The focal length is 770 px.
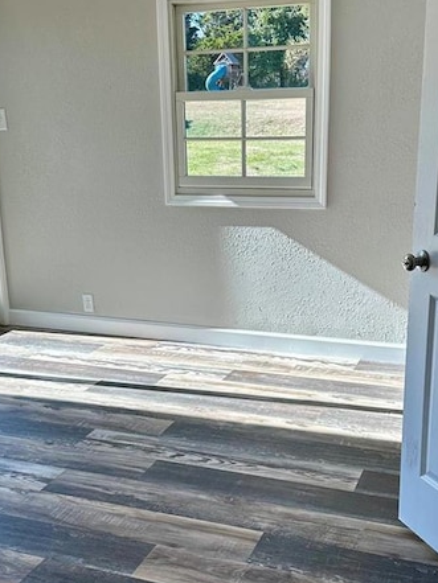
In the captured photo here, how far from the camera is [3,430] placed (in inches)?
134

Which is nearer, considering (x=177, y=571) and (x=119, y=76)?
(x=177, y=571)

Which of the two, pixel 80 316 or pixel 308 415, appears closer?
pixel 308 415

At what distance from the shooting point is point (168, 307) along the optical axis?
15.2 feet

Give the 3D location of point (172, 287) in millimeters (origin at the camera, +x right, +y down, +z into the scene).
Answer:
(-278, -21, 4582)

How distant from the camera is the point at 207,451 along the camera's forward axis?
3.17 m

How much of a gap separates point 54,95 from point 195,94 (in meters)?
0.88

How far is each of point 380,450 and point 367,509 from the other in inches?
19.5

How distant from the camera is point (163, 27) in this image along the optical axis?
4.24 m

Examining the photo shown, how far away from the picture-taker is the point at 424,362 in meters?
2.39

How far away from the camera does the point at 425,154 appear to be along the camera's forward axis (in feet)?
7.53

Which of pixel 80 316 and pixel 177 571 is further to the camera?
pixel 80 316

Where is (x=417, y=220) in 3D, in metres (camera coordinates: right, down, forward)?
(0.60, -0.22, 2.37)

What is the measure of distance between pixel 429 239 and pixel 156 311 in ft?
8.42

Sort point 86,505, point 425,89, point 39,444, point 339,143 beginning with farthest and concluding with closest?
point 339,143, point 39,444, point 86,505, point 425,89

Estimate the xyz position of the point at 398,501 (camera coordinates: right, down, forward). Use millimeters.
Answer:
(640, 749, 2704)

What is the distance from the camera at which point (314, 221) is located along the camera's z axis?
418 centimetres

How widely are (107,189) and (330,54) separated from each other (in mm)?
1496

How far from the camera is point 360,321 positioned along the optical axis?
13.8 ft

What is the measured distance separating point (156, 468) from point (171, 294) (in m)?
1.72

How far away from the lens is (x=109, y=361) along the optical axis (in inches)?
169

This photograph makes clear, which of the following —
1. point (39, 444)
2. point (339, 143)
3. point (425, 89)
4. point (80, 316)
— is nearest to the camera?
point (425, 89)

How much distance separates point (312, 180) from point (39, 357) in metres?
1.83
